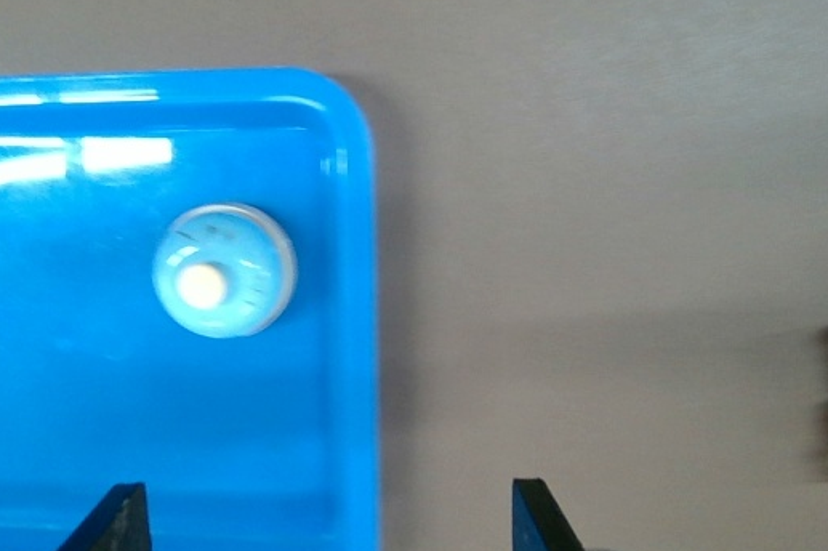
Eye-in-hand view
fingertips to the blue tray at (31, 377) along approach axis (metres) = 0.163
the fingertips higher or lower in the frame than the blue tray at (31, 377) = lower
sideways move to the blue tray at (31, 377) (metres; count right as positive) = -0.167
